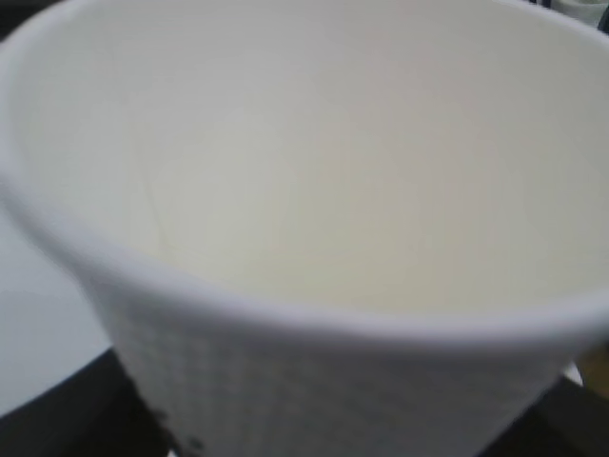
**Compare the depth of the point at <9, 402> and the point at <9, 296>. Which is farther?**
The point at <9, 296>.

**What's the z-distance of the point at <57, 344> from the camera?**
Approximately 27.0 centimetres.

**Say whether the point at <13, 389> is located less than 10 centimetres from the camera that shot this.**
No.

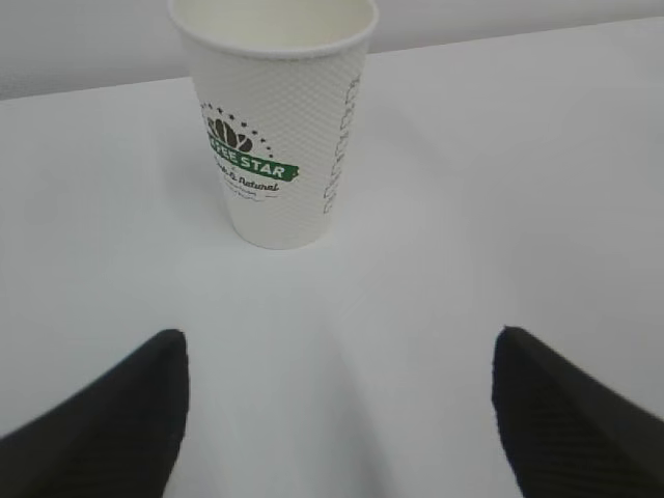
**Compare the depth of the point at <280, 473> and the point at <29, 18>. Which is farther?**
The point at <29, 18>.

**What's the z-distance of the point at <423, 378> from the camera?**
Approximately 22.1 centimetres.

**Say whether the point at <387, 341> is located less than 10 centimetres from the camera that shot this.**
No.

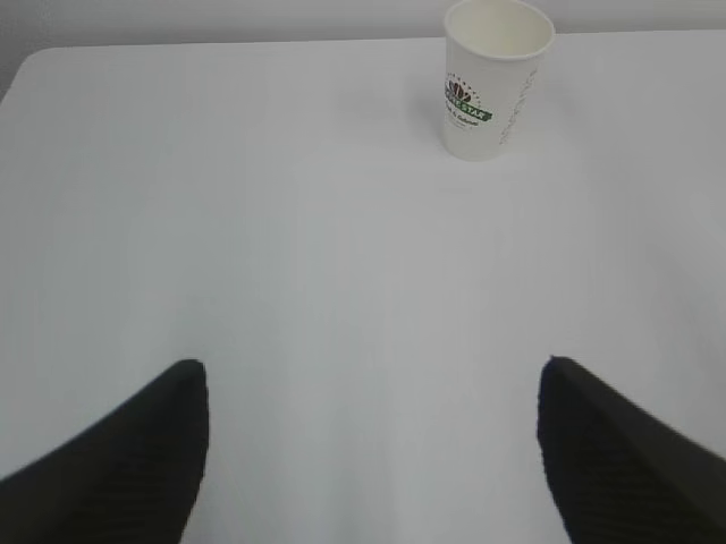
**Compare the depth of the point at <302, 30> and the point at <56, 257>. Which is farther?**
The point at <302, 30>.

**What's the z-distance of the point at <243, 81> from the camera?**
Approximately 58.6 centimetres.

**Say whether the point at <664, 86> is located less than 30 centimetres from the camera that shot this.**
No.

